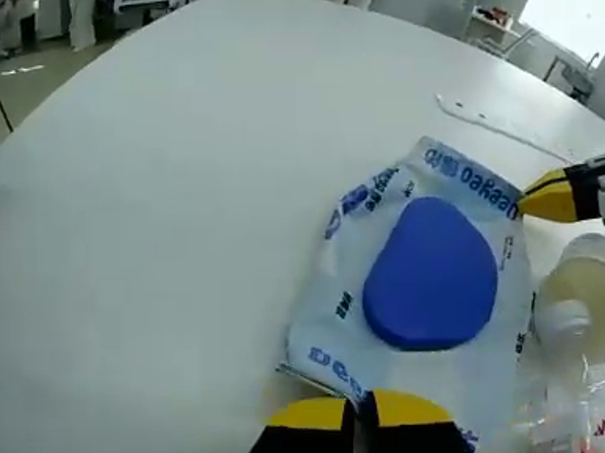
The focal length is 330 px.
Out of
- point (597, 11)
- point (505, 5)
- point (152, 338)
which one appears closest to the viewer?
point (152, 338)

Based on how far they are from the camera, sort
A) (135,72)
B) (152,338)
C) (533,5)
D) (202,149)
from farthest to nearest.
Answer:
(533,5)
(135,72)
(202,149)
(152,338)

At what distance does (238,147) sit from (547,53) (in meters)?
4.068

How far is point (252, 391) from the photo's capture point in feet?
0.413

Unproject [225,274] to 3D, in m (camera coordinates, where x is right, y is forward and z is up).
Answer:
(-0.039, 0.163, -0.023)

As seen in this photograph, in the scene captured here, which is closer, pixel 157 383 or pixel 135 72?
pixel 157 383

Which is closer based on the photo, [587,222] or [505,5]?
[587,222]

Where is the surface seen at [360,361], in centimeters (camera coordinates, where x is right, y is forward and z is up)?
(2.3, 12.8, -5.6)

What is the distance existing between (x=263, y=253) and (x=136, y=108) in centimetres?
19.1

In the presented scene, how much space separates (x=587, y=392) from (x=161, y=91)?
0.380 metres

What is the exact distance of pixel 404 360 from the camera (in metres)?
0.136

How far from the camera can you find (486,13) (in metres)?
2.607

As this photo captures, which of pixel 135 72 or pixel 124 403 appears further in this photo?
pixel 135 72

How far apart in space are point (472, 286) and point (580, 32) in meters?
3.981

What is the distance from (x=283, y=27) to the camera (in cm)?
47.1

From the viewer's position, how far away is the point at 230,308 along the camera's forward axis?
150 millimetres

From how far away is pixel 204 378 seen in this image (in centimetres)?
12.6

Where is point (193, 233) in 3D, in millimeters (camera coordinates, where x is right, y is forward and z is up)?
(-61, 176, -3)

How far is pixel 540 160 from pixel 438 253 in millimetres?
291

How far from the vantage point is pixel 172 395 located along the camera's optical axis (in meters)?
0.118

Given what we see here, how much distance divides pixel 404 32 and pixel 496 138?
452 mm

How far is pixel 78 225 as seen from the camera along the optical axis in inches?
6.51

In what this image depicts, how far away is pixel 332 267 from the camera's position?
16.3cm
